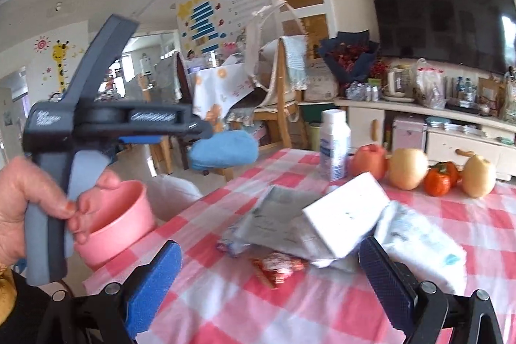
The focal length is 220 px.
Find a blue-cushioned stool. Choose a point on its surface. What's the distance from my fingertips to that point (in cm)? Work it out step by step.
Where the fingertips would meet: pixel (271, 239), depth ≈ 12.9 cm
Blue-cushioned stool: pixel (228, 149), depth ≈ 79.9 cm
Forward = object depth − fingertip depth = 79.9 − 12.9 = 67.0 cm
Right of the fingertips ≈ -15.5 cm
Down from the fingertips ≈ -14.2 cm
Total distance = √(forward² + right² + down²) = √(67.0² + (-15.5)² + (-14.2)²) = 70.2 cm
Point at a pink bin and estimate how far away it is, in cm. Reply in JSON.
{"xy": [125, 217], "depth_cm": 30.1}
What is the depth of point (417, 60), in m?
1.102
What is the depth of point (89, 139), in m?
0.119
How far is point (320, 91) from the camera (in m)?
1.521
